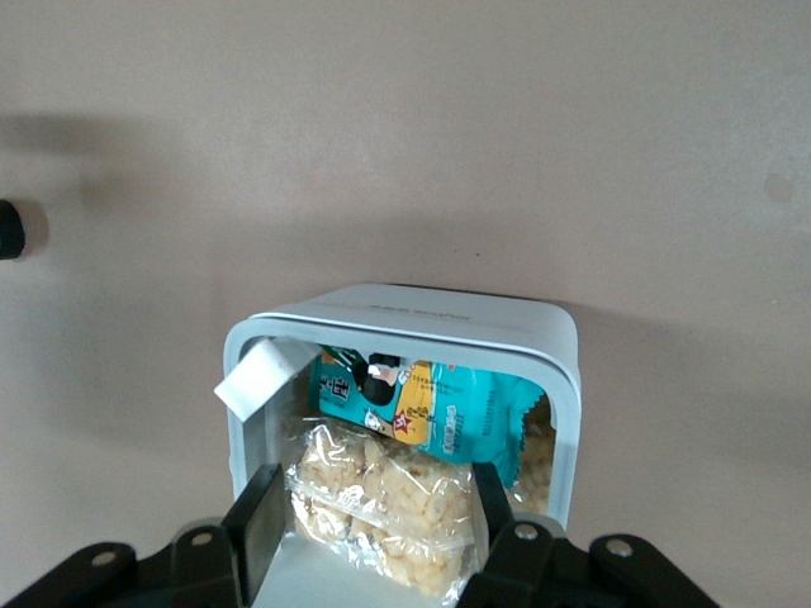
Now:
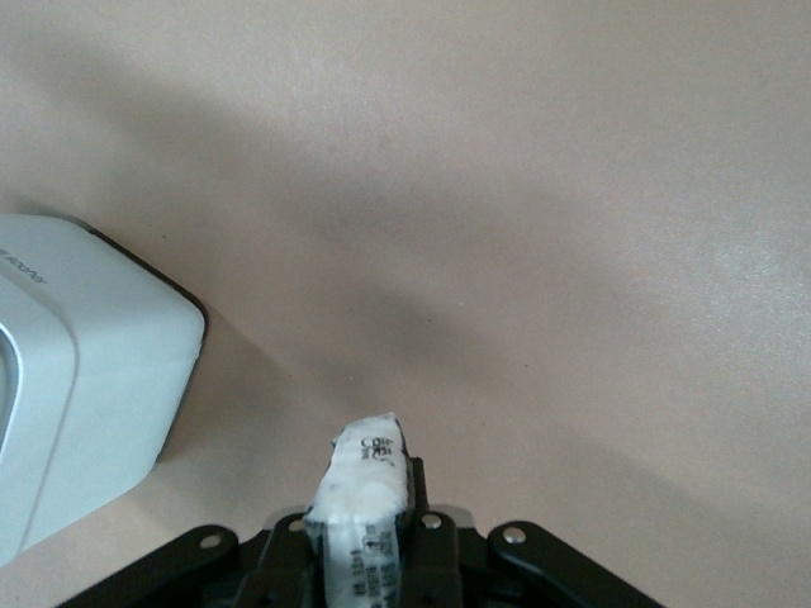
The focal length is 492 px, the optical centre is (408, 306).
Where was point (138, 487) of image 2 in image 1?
hidden
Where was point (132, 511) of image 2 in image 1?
hidden
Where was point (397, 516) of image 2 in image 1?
moved
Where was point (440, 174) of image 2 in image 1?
out of view
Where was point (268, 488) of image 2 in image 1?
[701, 469]
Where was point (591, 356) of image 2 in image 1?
out of view
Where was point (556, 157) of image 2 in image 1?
out of view
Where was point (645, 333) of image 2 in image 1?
out of view
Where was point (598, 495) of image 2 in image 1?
out of view
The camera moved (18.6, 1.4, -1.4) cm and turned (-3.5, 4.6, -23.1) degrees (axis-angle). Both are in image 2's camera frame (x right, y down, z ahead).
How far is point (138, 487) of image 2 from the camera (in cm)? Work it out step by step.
Match in image 1: hidden, so can't triangulate
Estimated depth ≈ 34.6 cm
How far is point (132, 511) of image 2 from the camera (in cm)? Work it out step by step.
Match in image 1: hidden, so can't triangulate
Estimated depth ≈ 35.0 cm
